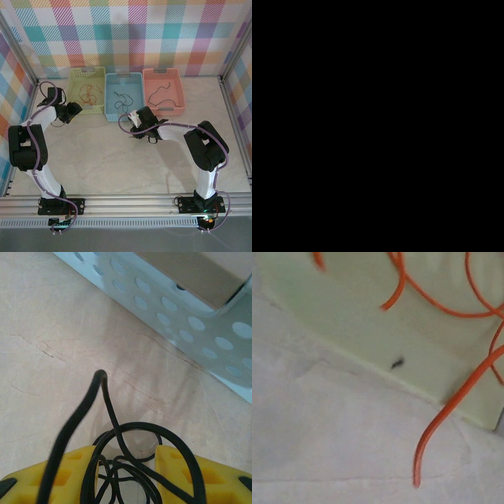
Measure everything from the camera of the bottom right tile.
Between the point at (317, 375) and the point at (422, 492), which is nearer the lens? the point at (317, 375)
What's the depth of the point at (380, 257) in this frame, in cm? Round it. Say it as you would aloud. fifteen centimetres
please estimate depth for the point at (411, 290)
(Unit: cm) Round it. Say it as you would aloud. sixteen centimetres
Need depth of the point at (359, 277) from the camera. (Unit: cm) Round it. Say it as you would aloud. fifteen centimetres
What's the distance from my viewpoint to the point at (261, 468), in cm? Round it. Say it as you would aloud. fourteen centimetres
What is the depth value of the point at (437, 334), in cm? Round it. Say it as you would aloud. seventeen centimetres
